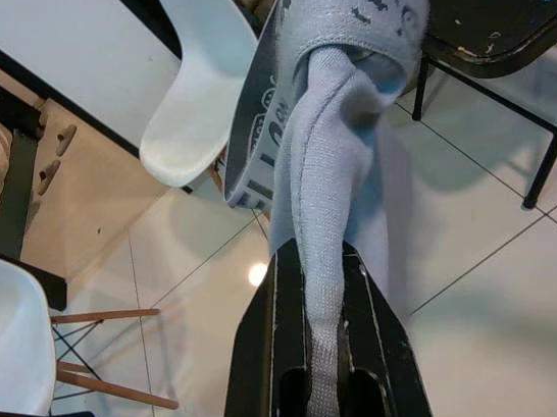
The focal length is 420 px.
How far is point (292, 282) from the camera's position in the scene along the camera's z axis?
0.077 metres

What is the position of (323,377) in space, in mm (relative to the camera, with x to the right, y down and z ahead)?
(8, 28, 70)

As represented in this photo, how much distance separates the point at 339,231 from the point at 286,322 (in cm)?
2.0

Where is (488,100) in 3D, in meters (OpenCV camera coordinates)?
(0.519, -0.268, 1.012)

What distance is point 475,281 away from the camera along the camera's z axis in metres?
0.847

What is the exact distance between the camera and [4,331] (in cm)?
97.1

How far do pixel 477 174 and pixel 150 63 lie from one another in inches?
36.11

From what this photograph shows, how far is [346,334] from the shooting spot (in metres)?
0.071

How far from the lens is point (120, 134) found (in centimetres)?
125.7

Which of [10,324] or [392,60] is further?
[10,324]

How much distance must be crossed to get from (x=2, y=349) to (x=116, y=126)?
65.5cm

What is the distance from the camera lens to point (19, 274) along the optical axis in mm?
958

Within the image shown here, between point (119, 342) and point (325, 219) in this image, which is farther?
point (119, 342)

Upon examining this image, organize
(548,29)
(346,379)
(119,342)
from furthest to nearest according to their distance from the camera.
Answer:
(119,342) → (548,29) → (346,379)

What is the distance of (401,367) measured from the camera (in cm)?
6.6

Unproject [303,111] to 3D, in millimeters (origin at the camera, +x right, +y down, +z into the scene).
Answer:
(5, -21, 89)

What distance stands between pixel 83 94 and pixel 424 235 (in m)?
0.982

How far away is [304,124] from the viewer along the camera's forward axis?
87 millimetres

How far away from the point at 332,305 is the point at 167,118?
3.479 ft

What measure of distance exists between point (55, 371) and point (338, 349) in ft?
3.066

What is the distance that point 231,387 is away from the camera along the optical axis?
6.8cm

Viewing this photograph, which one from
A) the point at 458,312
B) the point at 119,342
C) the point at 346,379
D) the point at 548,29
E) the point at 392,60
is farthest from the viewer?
the point at 119,342

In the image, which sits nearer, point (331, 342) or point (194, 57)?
point (331, 342)
